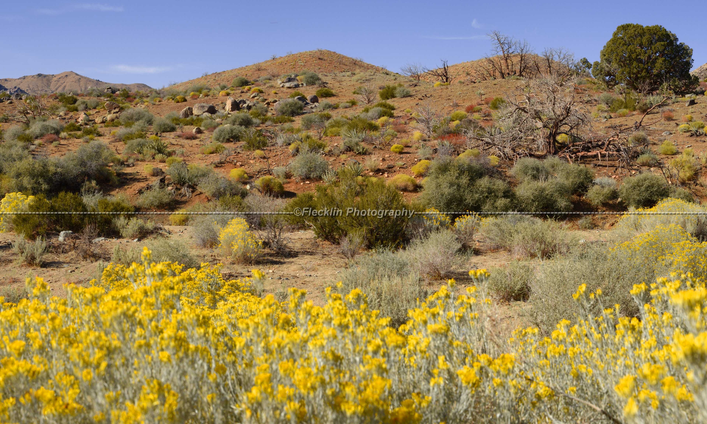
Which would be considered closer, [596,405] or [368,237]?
[596,405]

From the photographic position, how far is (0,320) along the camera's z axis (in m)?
2.10

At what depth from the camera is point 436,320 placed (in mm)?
2299

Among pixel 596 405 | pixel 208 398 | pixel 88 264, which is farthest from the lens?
pixel 88 264

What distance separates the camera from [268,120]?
22.9 metres

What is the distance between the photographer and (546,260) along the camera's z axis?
6.99 metres

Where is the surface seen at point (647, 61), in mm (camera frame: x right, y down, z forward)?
(19231, -9865, 27141)

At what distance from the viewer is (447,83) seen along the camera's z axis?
98.1 feet

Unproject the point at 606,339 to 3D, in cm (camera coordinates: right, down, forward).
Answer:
(154, 78, 252)

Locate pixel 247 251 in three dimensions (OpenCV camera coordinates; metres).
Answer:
(-1.95, 0.73, 7.62)

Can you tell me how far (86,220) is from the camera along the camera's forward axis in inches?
364

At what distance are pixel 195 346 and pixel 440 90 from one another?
91.0ft

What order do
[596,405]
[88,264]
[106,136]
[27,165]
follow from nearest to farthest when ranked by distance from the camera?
[596,405] < [88,264] < [27,165] < [106,136]

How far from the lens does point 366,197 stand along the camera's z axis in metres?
8.68

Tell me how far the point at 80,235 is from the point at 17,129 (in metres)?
16.9

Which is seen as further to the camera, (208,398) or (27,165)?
(27,165)

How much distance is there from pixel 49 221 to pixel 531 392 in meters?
10.3

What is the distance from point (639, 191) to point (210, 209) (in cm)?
1184

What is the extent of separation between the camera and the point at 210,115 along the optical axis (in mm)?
25078

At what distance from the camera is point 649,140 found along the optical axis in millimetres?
15578

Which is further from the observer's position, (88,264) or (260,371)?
(88,264)

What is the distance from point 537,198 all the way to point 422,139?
7.06m

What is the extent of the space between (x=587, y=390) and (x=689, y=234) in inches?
220
